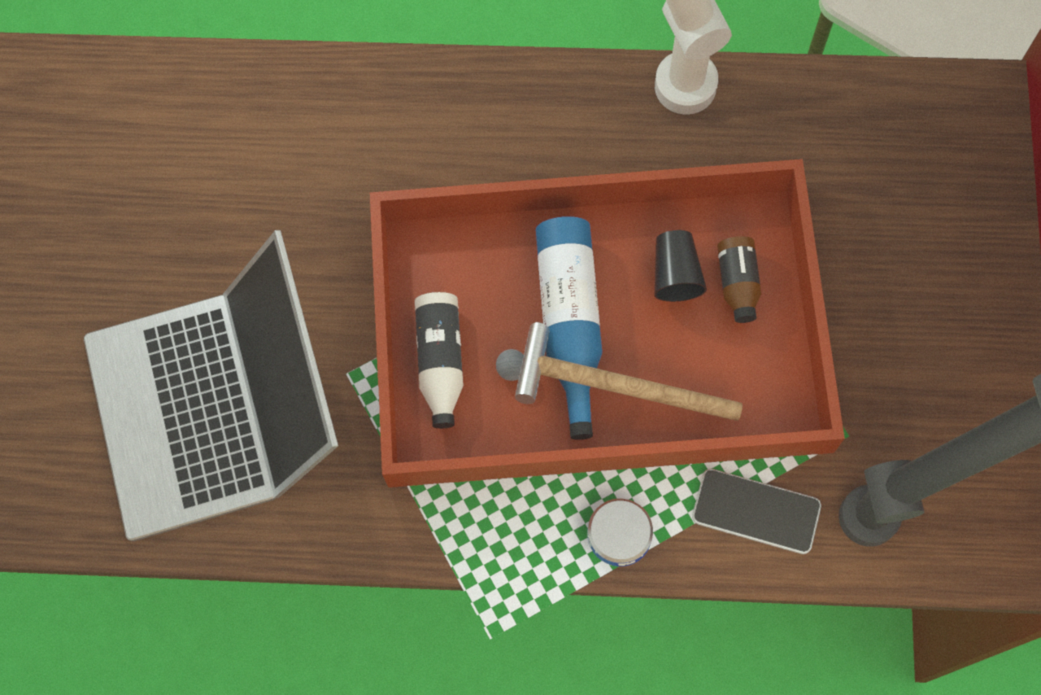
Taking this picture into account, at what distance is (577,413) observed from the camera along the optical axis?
74.98 inches

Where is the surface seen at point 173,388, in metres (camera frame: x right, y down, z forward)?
(-0.475, 0.056, 1.973)

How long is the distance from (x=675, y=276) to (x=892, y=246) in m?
0.329

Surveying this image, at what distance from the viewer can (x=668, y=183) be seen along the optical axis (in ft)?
6.570

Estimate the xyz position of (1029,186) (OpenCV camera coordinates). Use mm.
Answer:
(725, -229, 2052)

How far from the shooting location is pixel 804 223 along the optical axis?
6.436 ft

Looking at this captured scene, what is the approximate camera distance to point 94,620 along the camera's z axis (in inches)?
107.27

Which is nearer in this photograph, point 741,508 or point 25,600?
point 741,508

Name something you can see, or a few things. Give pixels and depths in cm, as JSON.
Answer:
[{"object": "cup", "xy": [677, 268], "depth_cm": 194.9}, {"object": "bottle", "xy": [439, 355], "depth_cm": 192.7}]

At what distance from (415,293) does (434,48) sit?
1.281 feet

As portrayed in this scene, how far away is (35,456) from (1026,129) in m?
1.471

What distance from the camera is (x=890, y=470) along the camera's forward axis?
68.38 inches

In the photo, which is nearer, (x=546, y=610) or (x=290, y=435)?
(x=290, y=435)

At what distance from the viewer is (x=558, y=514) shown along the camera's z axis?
1.918m

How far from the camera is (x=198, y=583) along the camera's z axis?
2.742m

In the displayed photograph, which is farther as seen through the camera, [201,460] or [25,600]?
[25,600]

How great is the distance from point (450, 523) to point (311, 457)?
21.5 centimetres

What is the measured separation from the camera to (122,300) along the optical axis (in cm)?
202.9
